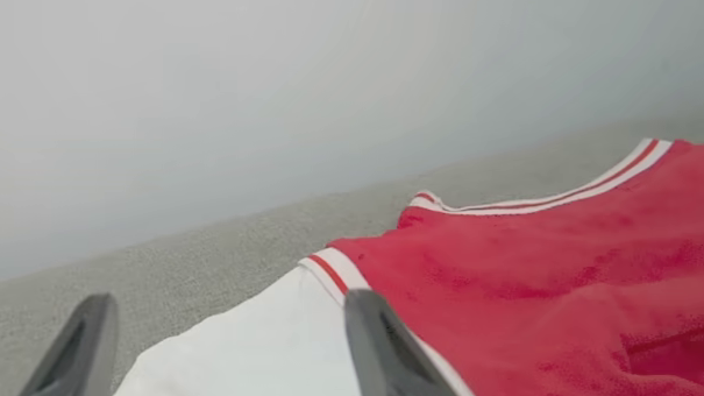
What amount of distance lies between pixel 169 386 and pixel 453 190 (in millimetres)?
202

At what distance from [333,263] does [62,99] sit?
0.240m

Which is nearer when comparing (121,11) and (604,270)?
(604,270)

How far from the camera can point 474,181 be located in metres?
0.366

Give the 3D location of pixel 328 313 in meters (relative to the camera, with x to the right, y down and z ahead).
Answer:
(-0.011, 0.053, 0.262)

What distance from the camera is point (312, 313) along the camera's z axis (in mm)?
263

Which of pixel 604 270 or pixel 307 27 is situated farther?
pixel 307 27

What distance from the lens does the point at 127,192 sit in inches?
17.28

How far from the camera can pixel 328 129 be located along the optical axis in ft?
1.649

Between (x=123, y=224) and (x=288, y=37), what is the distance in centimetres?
20.0

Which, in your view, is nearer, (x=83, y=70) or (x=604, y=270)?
(x=604, y=270)

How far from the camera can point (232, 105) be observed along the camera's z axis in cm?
44.6

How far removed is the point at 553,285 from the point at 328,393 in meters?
0.114

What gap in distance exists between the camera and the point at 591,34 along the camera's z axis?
0.590 meters

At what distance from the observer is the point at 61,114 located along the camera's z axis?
38.4 centimetres

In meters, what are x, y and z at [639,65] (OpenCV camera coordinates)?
(0.282, -0.131, 0.642)

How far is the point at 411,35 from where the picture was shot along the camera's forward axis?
0.495 m
